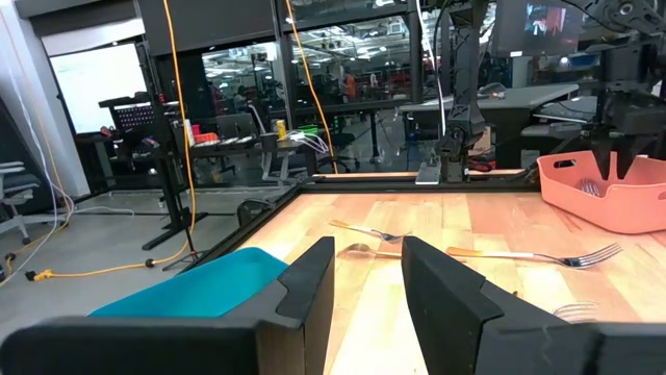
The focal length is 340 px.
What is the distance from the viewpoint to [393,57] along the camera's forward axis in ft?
11.154

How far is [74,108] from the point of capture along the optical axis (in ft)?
12.193

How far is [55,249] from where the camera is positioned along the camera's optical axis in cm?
292.7

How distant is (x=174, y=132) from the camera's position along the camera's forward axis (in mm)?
2269

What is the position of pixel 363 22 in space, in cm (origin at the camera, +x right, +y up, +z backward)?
(27.6, 169.1, -336.7)

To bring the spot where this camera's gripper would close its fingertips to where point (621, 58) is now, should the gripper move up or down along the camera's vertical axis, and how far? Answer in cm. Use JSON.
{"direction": "up", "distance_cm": 21.3}

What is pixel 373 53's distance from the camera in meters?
3.422

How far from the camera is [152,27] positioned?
3.332 m

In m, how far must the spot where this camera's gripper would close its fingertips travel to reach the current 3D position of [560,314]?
0.337

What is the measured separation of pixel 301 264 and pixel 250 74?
379.8cm

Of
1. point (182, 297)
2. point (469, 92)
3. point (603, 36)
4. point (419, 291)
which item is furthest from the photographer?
point (469, 92)

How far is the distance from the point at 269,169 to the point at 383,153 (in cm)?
120.7

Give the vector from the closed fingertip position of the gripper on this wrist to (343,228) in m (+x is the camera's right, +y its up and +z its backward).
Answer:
(0.004, -0.048, -0.497)

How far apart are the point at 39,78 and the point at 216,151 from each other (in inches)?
110.90

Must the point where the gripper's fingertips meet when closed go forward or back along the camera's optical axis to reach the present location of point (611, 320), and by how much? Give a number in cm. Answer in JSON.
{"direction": "forward", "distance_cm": 21.7}

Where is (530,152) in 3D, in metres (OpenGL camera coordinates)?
(0.583, 0.115, -1.006)

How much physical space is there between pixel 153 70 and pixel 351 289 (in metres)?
3.810

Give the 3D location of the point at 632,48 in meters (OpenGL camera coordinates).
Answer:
(0.428, 0.206, -0.483)

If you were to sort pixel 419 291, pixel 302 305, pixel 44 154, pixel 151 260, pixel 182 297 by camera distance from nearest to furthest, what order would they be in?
pixel 302 305 → pixel 419 291 → pixel 182 297 → pixel 151 260 → pixel 44 154

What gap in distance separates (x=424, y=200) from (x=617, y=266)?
340 millimetres

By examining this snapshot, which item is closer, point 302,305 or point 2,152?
point 302,305

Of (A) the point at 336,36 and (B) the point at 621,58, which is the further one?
(A) the point at 336,36

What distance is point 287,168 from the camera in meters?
3.130

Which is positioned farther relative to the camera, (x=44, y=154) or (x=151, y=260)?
(x=44, y=154)

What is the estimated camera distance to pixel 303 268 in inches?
3.14

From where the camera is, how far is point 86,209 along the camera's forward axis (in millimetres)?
3832
